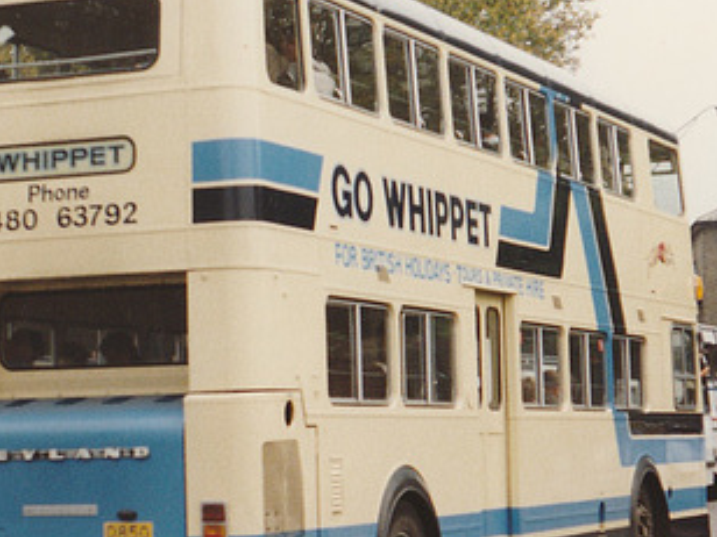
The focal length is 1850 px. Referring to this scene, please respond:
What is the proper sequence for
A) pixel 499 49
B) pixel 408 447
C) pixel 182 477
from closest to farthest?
pixel 182 477 → pixel 408 447 → pixel 499 49

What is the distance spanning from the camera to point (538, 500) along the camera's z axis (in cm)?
1470

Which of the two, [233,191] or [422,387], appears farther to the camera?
[422,387]

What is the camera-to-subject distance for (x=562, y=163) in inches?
619

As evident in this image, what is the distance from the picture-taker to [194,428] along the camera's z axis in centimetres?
1050

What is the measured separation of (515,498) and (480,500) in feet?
2.45

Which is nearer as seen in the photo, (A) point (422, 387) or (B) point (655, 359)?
(A) point (422, 387)

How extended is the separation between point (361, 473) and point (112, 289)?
6.40 ft

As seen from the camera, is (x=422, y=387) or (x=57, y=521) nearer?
(x=57, y=521)

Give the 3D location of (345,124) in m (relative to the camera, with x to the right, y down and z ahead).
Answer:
(-0.08, -0.92, 11.81)

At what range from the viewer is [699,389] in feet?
64.2

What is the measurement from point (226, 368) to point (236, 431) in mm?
361

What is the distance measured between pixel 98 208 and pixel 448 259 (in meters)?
3.28

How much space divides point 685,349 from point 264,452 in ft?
31.0

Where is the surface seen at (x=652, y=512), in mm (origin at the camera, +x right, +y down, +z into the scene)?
(2824, 2346, 17833)

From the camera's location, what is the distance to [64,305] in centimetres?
1128

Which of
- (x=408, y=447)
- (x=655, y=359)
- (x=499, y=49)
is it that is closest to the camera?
(x=408, y=447)

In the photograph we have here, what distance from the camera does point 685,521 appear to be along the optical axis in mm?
18438

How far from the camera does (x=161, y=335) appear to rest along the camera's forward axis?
36.2ft

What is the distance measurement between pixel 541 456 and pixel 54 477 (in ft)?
17.1

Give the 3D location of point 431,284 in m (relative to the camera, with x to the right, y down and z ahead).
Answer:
(0.51, 0.11, 12.96)

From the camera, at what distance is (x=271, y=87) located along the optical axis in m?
10.9

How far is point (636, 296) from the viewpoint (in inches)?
688
